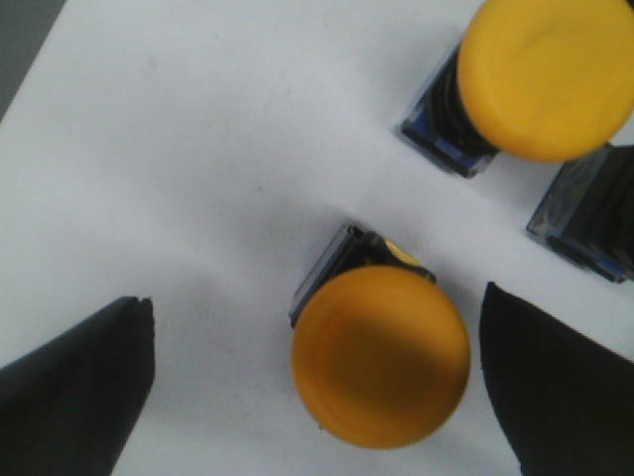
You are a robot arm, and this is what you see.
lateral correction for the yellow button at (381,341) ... right
